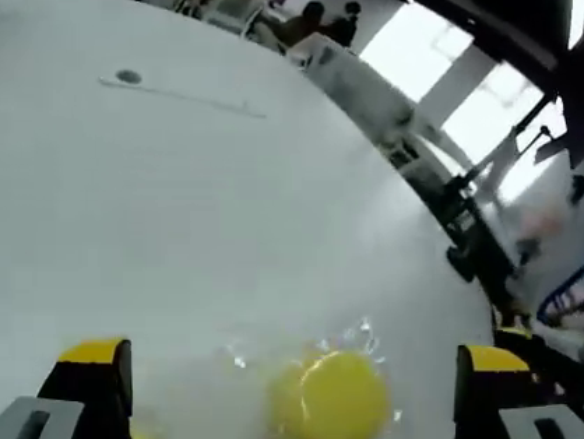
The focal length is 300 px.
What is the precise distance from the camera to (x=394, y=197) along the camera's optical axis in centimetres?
61.7

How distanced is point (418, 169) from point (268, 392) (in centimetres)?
214.3

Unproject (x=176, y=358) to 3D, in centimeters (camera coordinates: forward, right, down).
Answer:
(16.1, -7.2, 8.7)

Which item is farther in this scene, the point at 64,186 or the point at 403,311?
the point at 403,311

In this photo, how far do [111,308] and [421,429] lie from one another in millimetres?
294

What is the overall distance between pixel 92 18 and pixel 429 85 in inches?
195.12

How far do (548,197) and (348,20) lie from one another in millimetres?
3541

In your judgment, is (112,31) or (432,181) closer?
(112,31)

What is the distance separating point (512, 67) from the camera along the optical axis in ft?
10.487

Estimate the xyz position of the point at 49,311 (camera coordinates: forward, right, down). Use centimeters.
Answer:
(12.5, -14.3, 5.6)

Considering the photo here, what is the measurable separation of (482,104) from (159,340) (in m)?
4.963

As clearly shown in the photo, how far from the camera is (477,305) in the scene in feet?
1.689

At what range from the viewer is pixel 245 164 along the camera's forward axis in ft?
1.173

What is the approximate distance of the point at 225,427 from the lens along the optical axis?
14.6cm

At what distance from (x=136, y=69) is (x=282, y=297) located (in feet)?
1.252

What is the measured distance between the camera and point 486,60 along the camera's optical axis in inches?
136.15

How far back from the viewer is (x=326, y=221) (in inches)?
14.91

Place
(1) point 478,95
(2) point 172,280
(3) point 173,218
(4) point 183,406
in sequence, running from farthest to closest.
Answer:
(1) point 478,95 → (3) point 173,218 → (2) point 172,280 → (4) point 183,406

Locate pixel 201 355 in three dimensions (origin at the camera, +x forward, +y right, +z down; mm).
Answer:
(173, -59, 89)

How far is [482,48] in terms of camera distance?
11.333 feet

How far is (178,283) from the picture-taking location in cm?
19.9

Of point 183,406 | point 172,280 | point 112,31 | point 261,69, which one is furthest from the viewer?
point 261,69

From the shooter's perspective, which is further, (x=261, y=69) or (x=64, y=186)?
(x=261, y=69)
